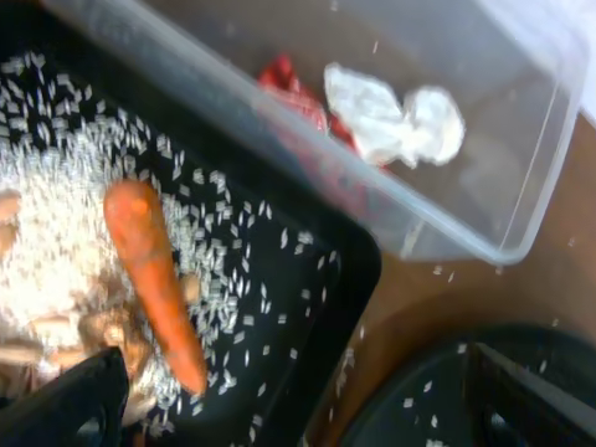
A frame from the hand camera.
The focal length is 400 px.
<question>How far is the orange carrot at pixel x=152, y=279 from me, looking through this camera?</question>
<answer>It's roughly 22.2cm from the lens.</answer>
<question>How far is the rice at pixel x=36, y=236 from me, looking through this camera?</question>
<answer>It's roughly 22.6cm from the lens.</answer>
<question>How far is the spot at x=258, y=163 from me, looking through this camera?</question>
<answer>It's roughly 24.7cm from the lens.</answer>
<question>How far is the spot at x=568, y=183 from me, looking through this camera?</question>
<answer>It's roughly 38.5cm from the lens.</answer>
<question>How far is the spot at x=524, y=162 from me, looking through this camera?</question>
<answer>It's roughly 25.3cm from the lens.</answer>
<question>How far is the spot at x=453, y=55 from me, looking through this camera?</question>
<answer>It's roughly 33.0cm from the lens.</answer>
